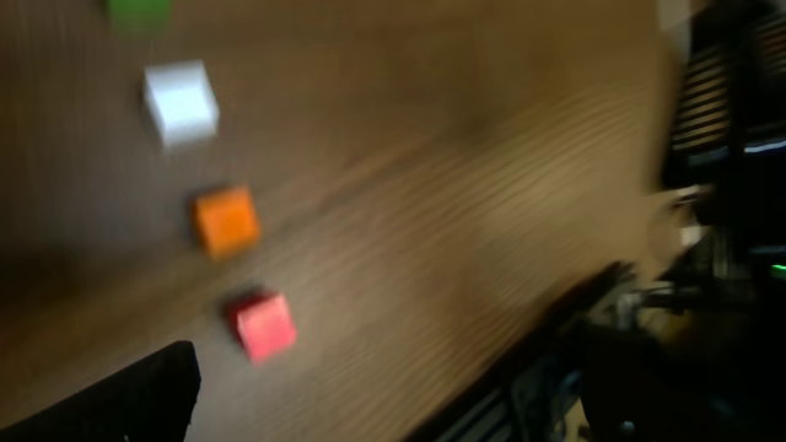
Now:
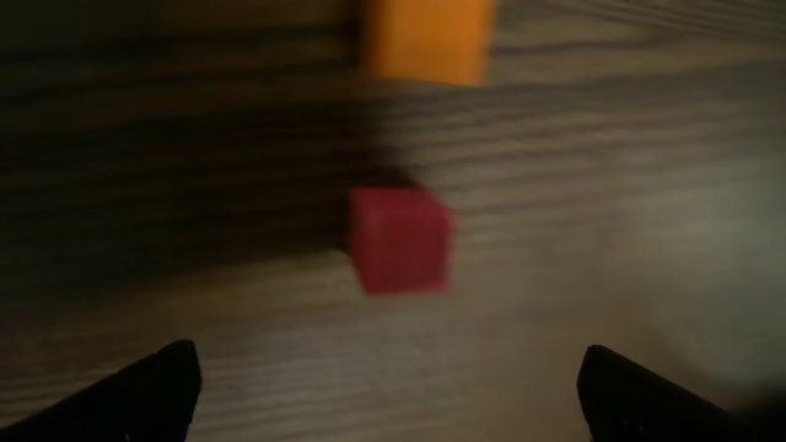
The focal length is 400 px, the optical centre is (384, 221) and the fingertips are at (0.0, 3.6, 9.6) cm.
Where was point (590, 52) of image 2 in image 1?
[317, 179]
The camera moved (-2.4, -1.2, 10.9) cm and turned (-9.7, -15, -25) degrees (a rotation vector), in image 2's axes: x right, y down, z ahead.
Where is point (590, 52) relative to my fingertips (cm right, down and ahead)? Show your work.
Same point in image 1: (317, 179)
Lens distortion: small
Corrected for the turn = (317, 179) rotated by (9.7, 15, 25) degrees = (459, 108)
Parallax in x = 459 − 590 = -131 px
Pixels from centre = 459 − 384 = 75 px
Depth = (focal length × move right − pixels from centre × move ahead) ÷ parallax = (400 × (-2.4) − 75 × 10.9) ÷ (-131) = (-960 − 817.5) ÷ (-131) = -1777.5 ÷ (-131) = 13.6 cm
Right of the camera = (x − centre x) × depth ÷ focal length = (590 − 384) × 13.6 ÷ 400 = 7.0 cm
Down from the camera = (y − centre y) × depth ÷ focal length = (52 − 221) × 13.6 ÷ 400 = -5.7 cm
From the fingertips = (right, down, depth) − fingertips = (7.0, -5.7, 13.6) − (0.0, 3.6, 9.6) = (7.0, -9.3, 4.0) cm
Between the fingers? no
